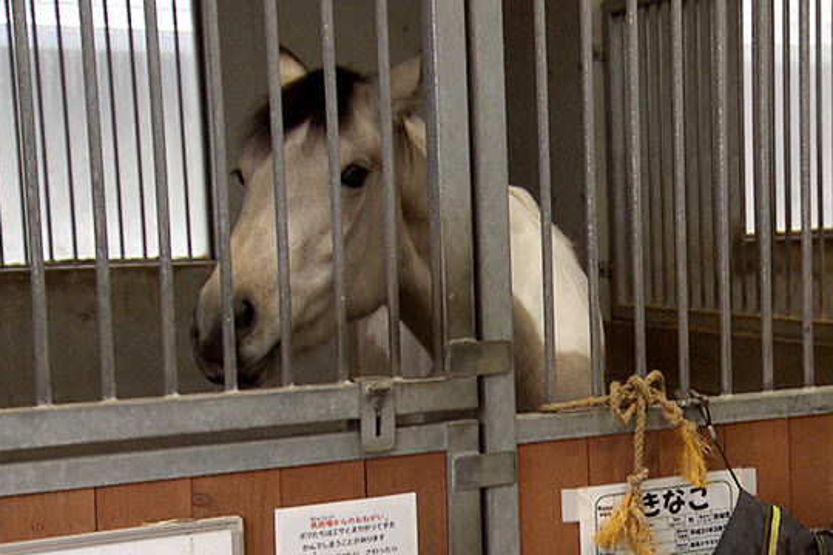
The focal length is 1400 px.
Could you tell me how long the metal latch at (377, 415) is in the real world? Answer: 0.12m
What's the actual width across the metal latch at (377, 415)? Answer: 0.05m
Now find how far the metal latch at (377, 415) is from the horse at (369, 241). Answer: 0.63m
